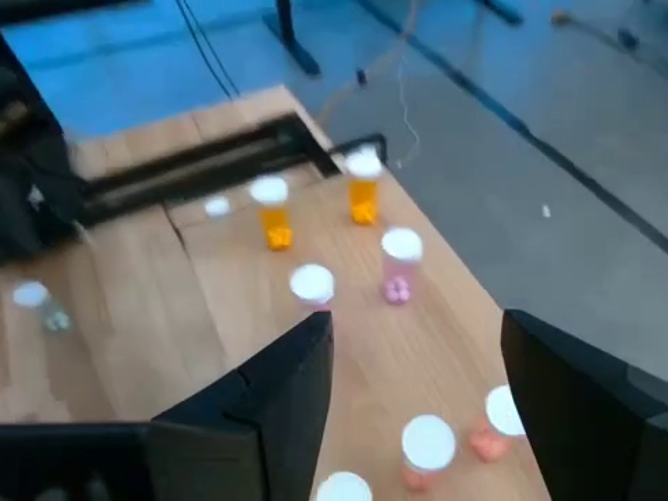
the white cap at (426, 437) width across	2.6 cm
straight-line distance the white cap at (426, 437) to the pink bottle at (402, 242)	12.5 cm
